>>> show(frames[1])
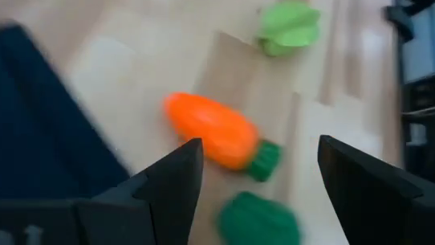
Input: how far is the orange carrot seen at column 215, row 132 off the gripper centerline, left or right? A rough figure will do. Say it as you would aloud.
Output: left: two centimetres
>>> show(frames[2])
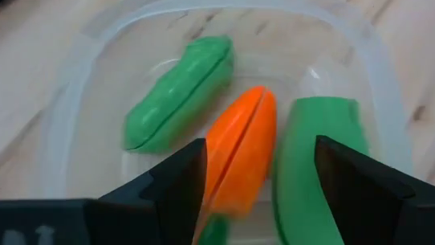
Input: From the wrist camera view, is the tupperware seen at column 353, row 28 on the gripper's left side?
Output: no
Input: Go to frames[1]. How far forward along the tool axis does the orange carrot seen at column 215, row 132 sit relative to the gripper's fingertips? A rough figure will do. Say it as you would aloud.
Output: six centimetres
